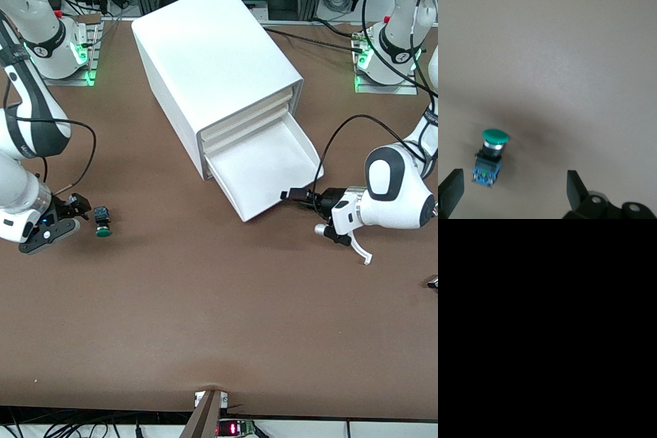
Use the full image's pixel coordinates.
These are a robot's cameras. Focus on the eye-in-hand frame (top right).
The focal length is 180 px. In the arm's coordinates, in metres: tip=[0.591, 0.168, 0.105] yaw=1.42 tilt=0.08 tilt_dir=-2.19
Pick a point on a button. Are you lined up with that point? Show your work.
Button: at (490, 155)
Where the gripper would land: (525, 143)
Offset right in the image: about -0.048 m
Offset up in the image: about -0.010 m
Image right, in the arm's axes = (cos(yaw), sin(yaw)) = (cos(1.42), sin(1.42)) = (0.150, 0.989)
Image up, in the arm's axes = (-sin(yaw), cos(yaw)) = (-0.989, 0.150)
Move = offset right * image right + offset up * image up = -0.048 * (0.150, 0.989) + (-0.010) * (-0.989, 0.150) = (0.003, -0.049) m
New position = tip + move = (0.591, 0.168) + (0.003, -0.049) = (0.594, 0.119) m
Length of the move = sqrt(0.003^2 + (-0.049)^2) = 0.049 m
Lined up (within 0.02 m)? 0.049 >= 0.02, so no
